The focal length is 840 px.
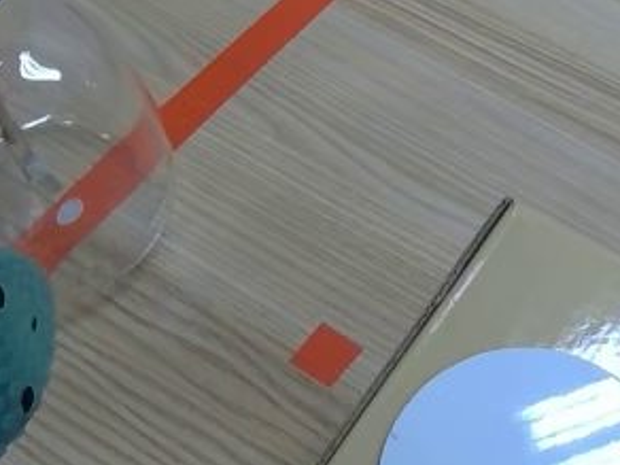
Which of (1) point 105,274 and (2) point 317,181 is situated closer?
(1) point 105,274

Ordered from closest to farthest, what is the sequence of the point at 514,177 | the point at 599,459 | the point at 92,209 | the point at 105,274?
the point at 599,459 < the point at 92,209 < the point at 105,274 < the point at 514,177

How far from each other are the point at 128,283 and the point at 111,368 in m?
0.034

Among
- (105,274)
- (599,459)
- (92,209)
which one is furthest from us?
(105,274)

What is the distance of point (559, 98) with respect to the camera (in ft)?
1.200

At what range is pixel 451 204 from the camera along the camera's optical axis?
0.339 meters

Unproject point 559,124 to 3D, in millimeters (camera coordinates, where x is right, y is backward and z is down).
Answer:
(110, -358, -48)

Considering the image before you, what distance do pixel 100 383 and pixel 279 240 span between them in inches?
3.28

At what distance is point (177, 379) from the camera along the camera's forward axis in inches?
12.13

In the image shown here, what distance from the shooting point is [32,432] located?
302 millimetres

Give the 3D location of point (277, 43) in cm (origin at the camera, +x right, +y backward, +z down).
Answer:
(-1.4, -39.1, -8.6)

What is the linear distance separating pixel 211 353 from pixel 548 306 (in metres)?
0.150

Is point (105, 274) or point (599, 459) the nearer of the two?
point (599, 459)

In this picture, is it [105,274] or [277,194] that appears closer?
[105,274]

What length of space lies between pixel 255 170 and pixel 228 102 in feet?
0.129

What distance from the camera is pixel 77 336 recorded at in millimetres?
320

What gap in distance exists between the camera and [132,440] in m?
0.298

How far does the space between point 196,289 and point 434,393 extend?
0.157m

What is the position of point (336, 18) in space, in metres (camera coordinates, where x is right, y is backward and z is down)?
(0.013, -0.399, -0.101)

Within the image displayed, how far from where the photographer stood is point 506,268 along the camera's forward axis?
8.00 inches

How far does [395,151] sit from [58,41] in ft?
0.464

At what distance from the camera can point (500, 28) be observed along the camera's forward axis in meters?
0.390

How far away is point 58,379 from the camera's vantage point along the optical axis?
312mm
